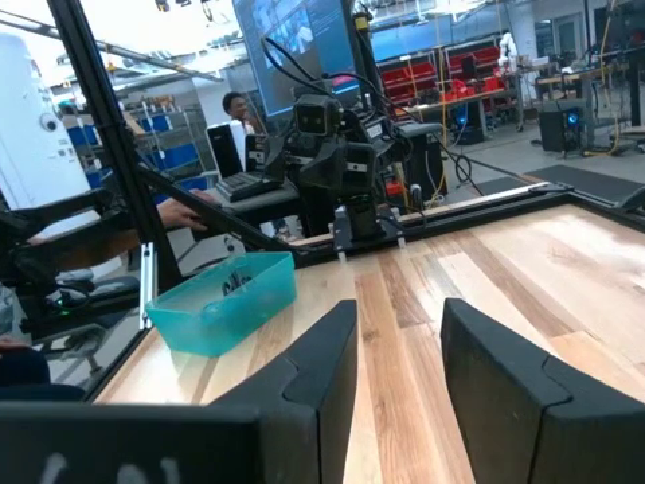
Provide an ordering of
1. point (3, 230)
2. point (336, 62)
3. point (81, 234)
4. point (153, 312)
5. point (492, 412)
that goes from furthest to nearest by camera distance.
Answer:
point (336, 62) > point (81, 234) > point (3, 230) > point (153, 312) > point (492, 412)

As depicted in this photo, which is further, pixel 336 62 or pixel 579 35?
pixel 579 35

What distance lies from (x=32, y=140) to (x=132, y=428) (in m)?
4.05

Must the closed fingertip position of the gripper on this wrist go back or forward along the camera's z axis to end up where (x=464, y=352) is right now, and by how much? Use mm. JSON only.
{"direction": "back", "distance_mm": 26}

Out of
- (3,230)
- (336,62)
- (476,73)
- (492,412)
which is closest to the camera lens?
(492,412)

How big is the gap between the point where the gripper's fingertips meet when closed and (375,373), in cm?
33.2

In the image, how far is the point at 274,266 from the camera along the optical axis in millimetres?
612

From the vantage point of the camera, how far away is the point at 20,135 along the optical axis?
3.35m

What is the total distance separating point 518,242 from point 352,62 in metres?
0.57

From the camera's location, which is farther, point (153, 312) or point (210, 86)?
point (210, 86)

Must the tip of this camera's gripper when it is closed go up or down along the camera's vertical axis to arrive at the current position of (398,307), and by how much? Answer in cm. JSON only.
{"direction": "down", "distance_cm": 6.3}

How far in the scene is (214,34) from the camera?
4376 mm

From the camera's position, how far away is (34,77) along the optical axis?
334.8 centimetres

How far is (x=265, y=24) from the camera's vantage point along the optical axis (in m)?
1.22

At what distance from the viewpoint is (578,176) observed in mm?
3265

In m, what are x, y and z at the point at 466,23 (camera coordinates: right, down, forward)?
(1.463, -2.203, 4.236)

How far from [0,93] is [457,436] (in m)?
3.99

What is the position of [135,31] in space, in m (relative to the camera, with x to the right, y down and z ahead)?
(-1.764, -1.995, 4.228)

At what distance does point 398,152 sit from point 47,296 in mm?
732

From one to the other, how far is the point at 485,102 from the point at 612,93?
3.867ft

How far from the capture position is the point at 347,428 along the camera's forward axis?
85mm

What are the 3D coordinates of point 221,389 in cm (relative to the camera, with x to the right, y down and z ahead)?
(-10.7, 15.7, 46.9)

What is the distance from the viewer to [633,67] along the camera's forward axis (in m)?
3.48

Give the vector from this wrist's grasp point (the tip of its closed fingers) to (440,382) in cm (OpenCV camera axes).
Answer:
(8.7, 10.7, 27.2)

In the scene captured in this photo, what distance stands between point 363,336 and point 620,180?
333.1cm

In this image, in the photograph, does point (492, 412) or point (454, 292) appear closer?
point (492, 412)

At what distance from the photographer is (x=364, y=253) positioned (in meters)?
0.76
